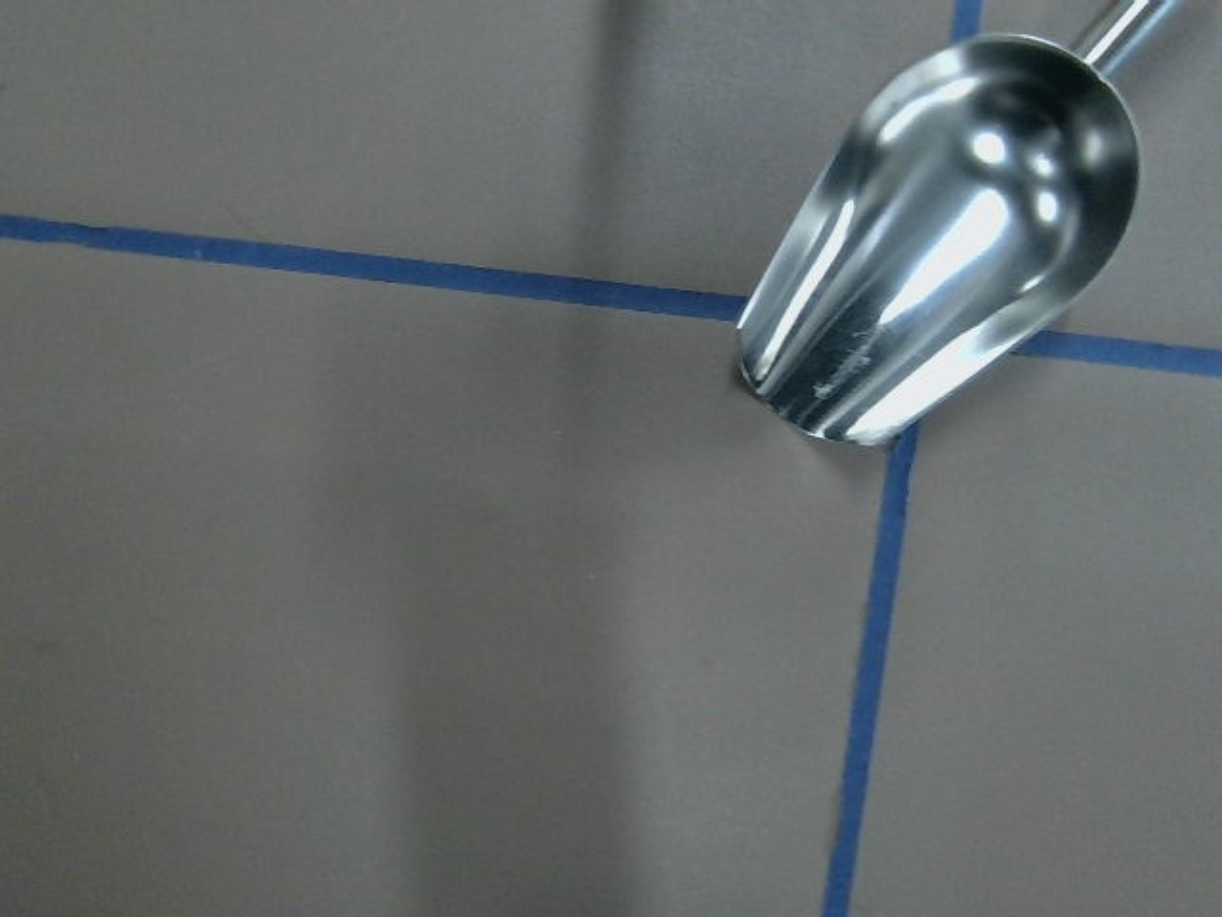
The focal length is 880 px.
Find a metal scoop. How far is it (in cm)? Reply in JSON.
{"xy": [969, 205], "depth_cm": 30.9}
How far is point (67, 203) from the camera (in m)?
0.362
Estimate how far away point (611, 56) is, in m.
0.342
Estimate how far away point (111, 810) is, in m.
0.367
